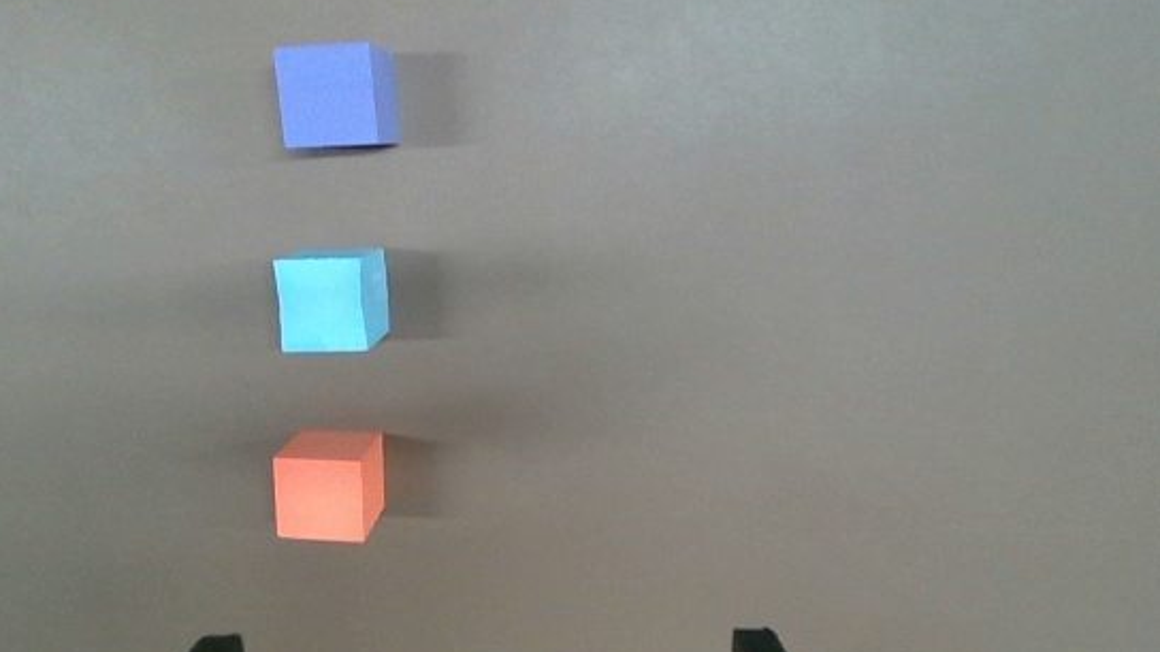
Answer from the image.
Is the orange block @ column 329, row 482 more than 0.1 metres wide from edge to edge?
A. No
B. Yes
A
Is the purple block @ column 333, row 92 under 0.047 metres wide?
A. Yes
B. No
B
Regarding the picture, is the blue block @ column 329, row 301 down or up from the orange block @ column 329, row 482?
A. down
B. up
B
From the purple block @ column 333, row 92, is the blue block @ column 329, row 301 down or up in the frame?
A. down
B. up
A
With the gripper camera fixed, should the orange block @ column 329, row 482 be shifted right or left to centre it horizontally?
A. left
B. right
B
